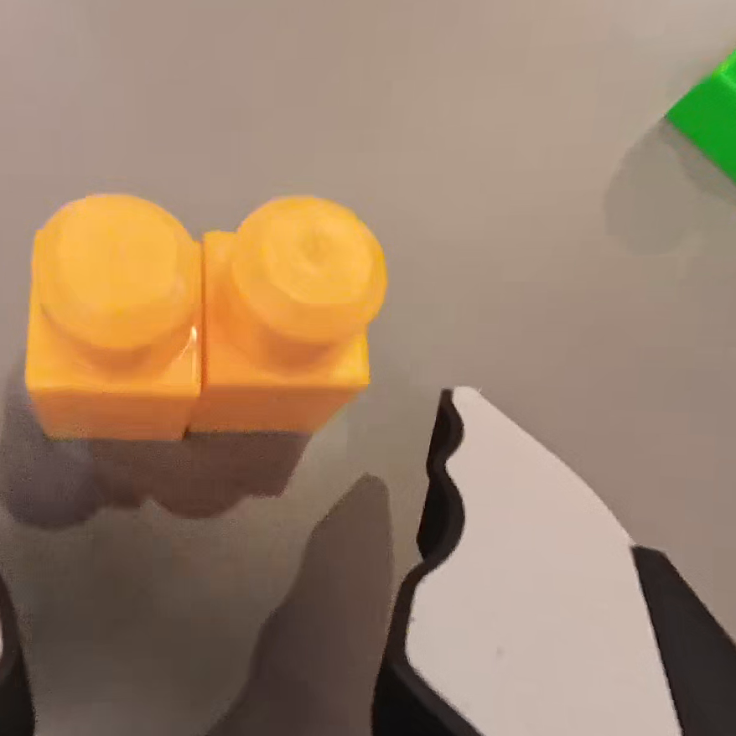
Which one is closer to the lens, the spot at (447, 349) or the spot at (282, 363), in this image?
the spot at (282, 363)

Which one is closer to the lens, the spot at (48, 476) or the spot at (213, 36), in this image?
the spot at (48, 476)

Which one is closer to the lens, the spot at (302, 244) or the spot at (735, 462), in this image?
the spot at (302, 244)

how far the spot at (48, 476) from the spot at (213, 36)
Straight line: 130 mm.

Can you tell how far the spot at (225, 302) is from the camera?
119 mm, roughly.

